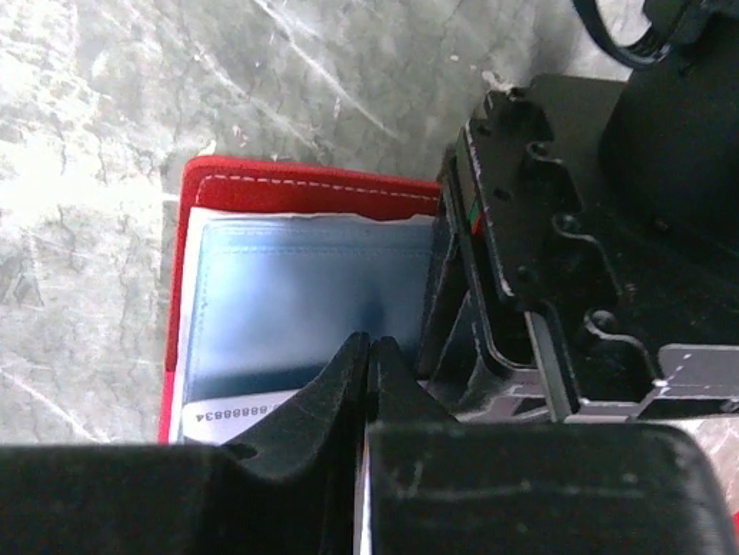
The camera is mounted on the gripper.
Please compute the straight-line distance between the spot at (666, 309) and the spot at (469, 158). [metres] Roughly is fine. 0.05 m
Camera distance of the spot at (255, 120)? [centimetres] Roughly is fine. 13 cm
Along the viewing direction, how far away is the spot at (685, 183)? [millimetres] 85 mm
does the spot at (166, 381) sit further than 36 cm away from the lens no
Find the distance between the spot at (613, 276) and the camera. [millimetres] 85 mm
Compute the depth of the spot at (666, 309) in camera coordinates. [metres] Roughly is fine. 0.08 m
